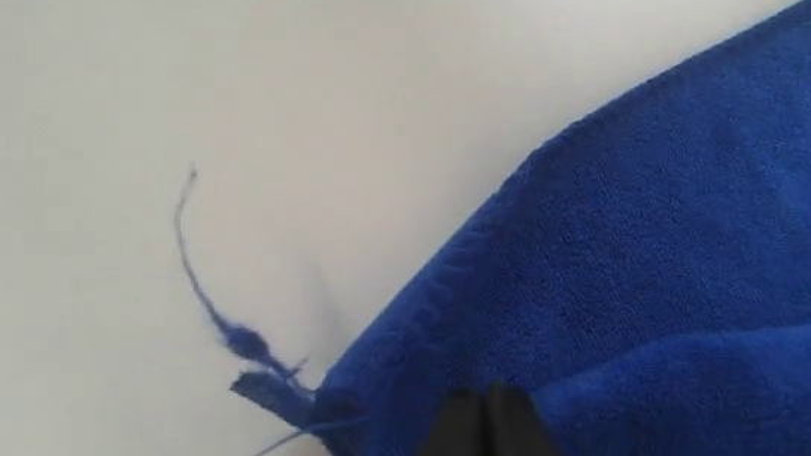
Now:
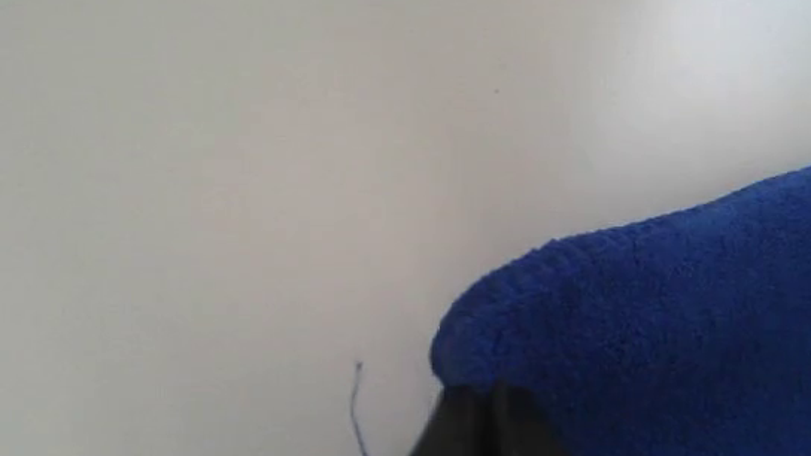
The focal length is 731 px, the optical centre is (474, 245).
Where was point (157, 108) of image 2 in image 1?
out of view
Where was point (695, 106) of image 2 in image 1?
out of view
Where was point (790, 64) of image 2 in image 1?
out of view
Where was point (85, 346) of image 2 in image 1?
out of view
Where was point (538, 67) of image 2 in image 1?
out of view
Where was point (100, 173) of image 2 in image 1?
out of view
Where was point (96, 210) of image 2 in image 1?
out of view
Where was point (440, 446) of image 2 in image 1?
on the gripper
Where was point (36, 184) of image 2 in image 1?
out of view
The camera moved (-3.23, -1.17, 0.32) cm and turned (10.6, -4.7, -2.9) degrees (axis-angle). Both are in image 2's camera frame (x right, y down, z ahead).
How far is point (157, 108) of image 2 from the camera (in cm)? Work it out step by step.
In image 1: out of view, so can't triangulate
Estimated depth ≈ 18.4 cm
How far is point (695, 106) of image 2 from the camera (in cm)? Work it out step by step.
In image 1: out of view, so can't triangulate
Estimated depth ≈ 20.5 cm
